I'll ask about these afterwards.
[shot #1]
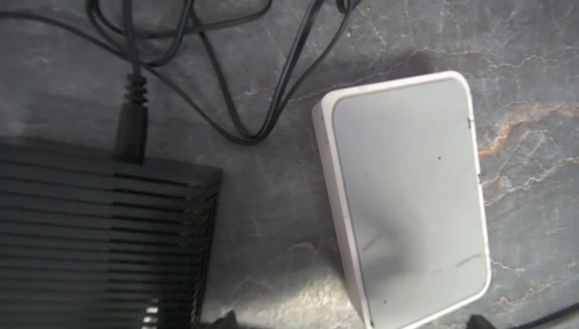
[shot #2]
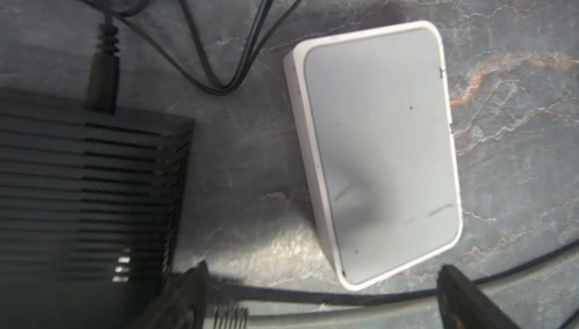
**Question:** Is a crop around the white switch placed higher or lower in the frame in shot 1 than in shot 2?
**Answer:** lower

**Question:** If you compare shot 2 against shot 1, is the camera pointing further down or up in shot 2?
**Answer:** down

